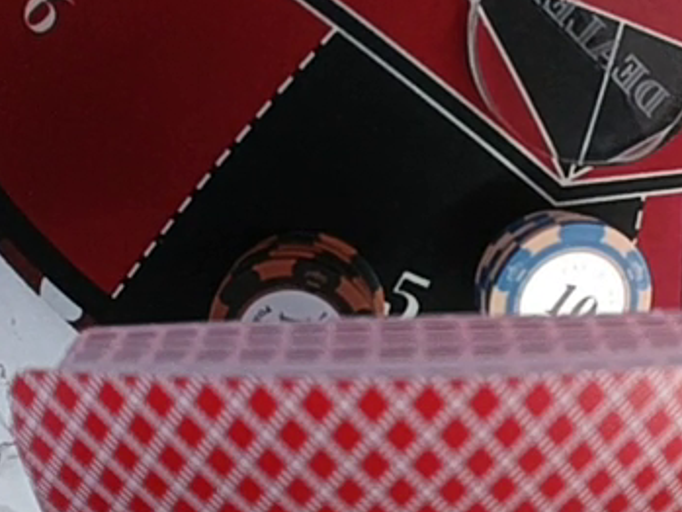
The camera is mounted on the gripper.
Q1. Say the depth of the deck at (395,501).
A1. approximately 4.6 cm

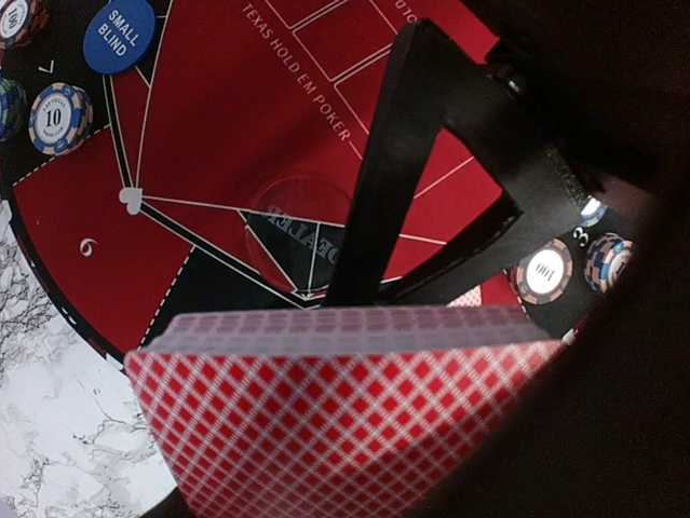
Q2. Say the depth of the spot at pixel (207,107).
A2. approximately 16.9 cm

